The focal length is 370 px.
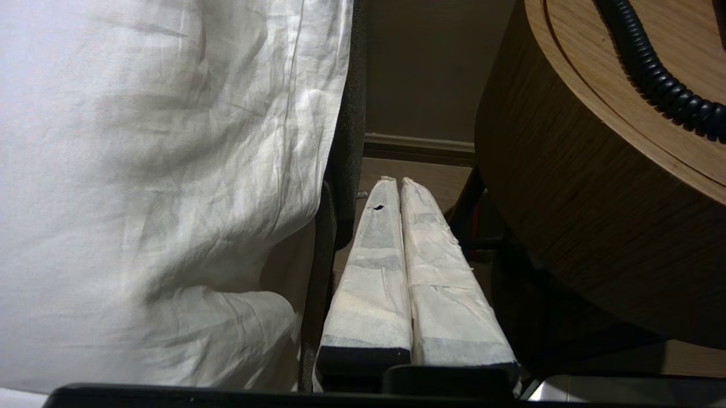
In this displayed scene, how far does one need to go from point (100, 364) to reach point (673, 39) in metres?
0.387

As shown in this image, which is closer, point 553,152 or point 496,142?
point 553,152

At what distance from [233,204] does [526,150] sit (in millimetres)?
226

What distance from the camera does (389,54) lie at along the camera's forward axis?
0.671 meters

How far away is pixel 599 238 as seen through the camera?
10.38 inches

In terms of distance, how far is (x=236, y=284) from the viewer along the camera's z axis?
20.7 centimetres

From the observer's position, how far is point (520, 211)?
1.074 ft

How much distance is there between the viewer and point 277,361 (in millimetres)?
246

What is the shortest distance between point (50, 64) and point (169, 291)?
0.316ft

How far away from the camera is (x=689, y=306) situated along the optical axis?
25.5 cm

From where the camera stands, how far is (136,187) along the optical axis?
5.74 inches

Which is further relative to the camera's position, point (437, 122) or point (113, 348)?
point (437, 122)

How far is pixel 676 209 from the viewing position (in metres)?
0.209

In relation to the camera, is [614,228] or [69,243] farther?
[614,228]

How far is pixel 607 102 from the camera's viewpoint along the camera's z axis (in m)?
0.230

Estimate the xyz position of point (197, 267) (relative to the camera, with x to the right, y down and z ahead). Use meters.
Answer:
(-0.075, 0.026, 0.165)

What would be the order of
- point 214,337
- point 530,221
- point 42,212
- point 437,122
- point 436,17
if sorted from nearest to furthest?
point 42,212
point 214,337
point 530,221
point 436,17
point 437,122

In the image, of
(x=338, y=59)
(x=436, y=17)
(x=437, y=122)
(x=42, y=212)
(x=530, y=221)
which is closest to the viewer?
(x=42, y=212)

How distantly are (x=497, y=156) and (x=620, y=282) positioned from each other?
0.142 m

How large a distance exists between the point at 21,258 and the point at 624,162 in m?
0.289

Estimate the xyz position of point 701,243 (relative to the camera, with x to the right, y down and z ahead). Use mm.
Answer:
(191, 20, 212)

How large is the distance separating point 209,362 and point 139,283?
0.171 ft

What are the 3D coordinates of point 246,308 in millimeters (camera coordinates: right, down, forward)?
(-66, 55, 202)
